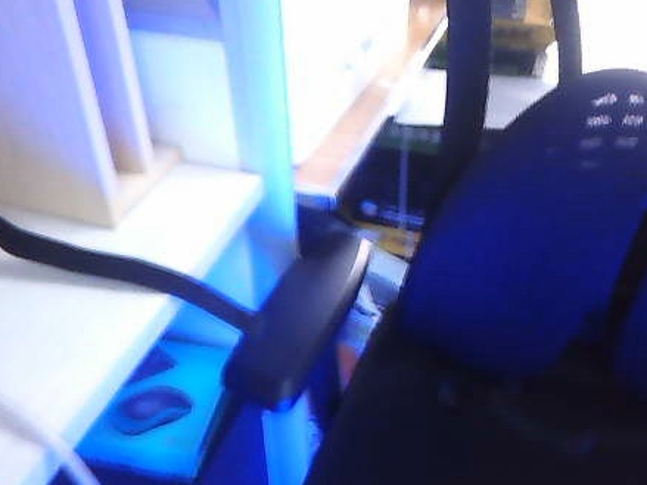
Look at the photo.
What's the distance to the point at (x=395, y=19) from the camera position?
Answer:
996 mm.
Pick the farther one: the point at (x=414, y=317) or the point at (x=95, y=173).
Answer:
The point at (x=414, y=317).
Is it the point at (x=229, y=208) or the point at (x=469, y=258) that's closer to the camera?
Answer:
The point at (x=229, y=208).
Along the viewing direction, how far away is the point at (x=230, y=9)?
Answer:
577 mm.
Depth of the point at (x=108, y=210) from the viewer?
Answer:
587 mm.
